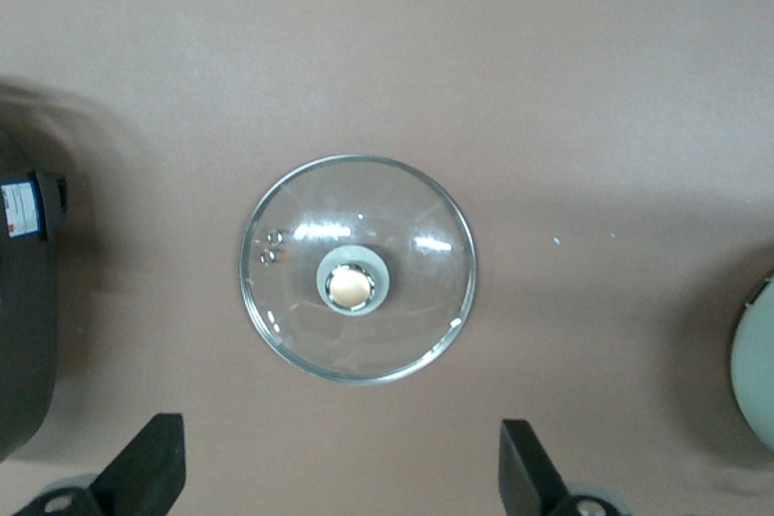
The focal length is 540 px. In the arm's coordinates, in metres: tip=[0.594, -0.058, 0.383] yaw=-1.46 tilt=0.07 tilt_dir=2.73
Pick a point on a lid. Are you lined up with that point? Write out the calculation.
Lid: pixel (359, 260)
Where the gripper would land: (380, 254)
Gap right in the picture ≈ -0.019 m
Gap up in the picture ≈ -0.004 m
Picture right, in the arm's axes = (cos(yaw), sin(yaw)) = (cos(-1.46), sin(-1.46)) = (0.111, -0.994)
Picture up, in the arm's axes = (-sin(yaw), cos(yaw)) = (0.994, 0.111)
Move = gap right × picture right + gap up × picture up = -0.019 × (0.111, -0.994) + (-0.004) × (0.994, 0.111) = (-0.006, 0.018) m
Goal = tip + move = (0.594, -0.058) + (-0.006, 0.018) = (0.588, -0.040) m
Distance to move = √((-0.006)² + 0.018²) = 0.019 m
Lined up (within 0.02 m)? 0.019 < 0.02, so yes
